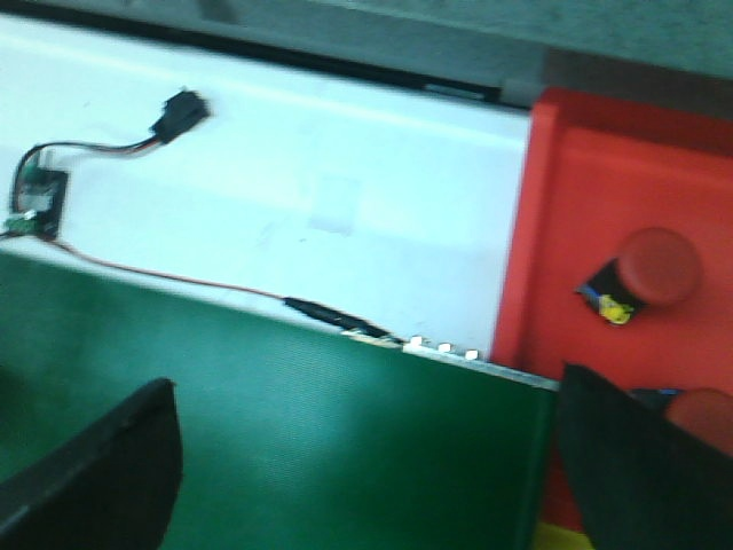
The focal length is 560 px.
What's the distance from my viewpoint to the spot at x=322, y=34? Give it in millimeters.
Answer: 336mm
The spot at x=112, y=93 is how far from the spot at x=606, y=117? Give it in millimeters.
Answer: 330mm
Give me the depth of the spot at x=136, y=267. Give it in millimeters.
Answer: 369mm
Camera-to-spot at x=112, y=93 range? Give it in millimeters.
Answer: 401mm
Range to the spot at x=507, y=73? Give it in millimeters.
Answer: 322mm
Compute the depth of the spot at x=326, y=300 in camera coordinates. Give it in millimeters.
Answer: 354mm
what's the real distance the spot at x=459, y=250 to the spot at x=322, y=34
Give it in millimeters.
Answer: 154mm
